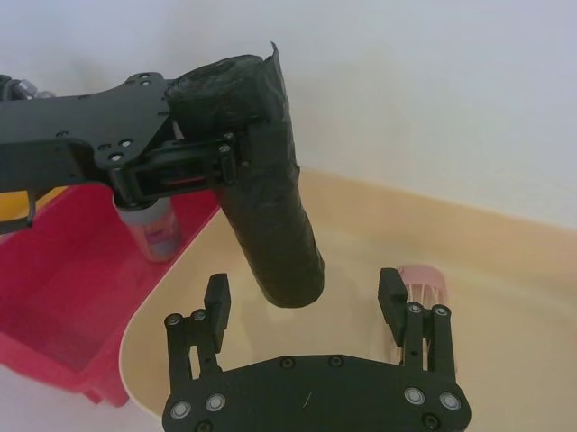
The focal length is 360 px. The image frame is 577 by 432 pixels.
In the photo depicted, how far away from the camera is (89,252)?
1.286ft

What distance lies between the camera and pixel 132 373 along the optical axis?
22.7 centimetres

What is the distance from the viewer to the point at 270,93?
0.506 feet

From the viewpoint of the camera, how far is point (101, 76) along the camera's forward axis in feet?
1.346

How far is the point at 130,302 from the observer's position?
347 mm

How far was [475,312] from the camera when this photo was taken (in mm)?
317

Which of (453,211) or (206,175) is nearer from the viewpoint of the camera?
(206,175)

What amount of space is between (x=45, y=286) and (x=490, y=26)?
44.6cm

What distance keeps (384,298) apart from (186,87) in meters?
0.130

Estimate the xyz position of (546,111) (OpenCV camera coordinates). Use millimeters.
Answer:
(172, -70, 235)

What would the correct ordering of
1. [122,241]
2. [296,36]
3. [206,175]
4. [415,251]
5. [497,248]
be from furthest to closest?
[122,241] → [415,251] → [497,248] → [296,36] → [206,175]

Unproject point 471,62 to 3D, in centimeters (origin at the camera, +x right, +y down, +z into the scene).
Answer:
(12.2, -10.4, 23.7)

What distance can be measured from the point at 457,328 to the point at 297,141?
228 mm

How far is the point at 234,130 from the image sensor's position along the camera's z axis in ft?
0.507

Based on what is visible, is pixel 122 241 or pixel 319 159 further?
pixel 122 241

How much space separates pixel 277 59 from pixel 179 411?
0.469 feet

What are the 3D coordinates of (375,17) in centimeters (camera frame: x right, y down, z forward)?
(6.0, -14.1, 24.8)

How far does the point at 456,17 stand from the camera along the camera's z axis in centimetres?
22.4

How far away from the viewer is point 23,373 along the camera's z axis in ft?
0.752

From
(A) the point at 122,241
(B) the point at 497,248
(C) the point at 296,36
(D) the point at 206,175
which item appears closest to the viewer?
(D) the point at 206,175

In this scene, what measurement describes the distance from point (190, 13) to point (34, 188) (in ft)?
0.742

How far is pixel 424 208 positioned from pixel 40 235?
1.215ft
